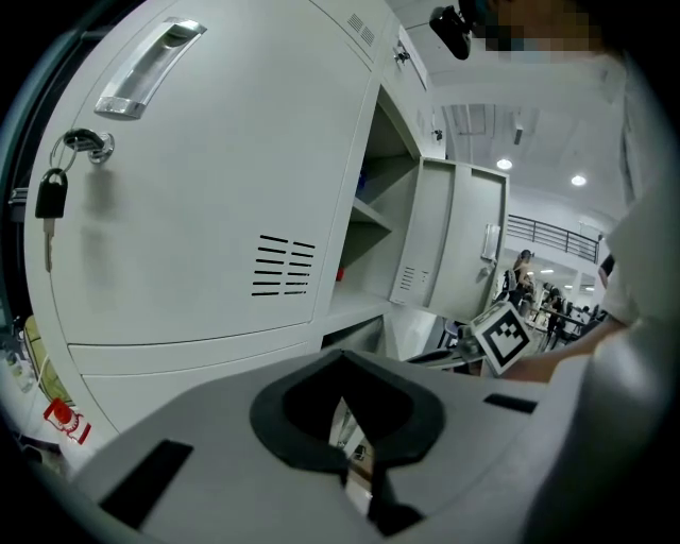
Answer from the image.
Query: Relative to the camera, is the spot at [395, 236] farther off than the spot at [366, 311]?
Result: Yes
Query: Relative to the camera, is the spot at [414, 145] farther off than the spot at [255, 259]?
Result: Yes
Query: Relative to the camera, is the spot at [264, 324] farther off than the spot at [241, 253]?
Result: Yes
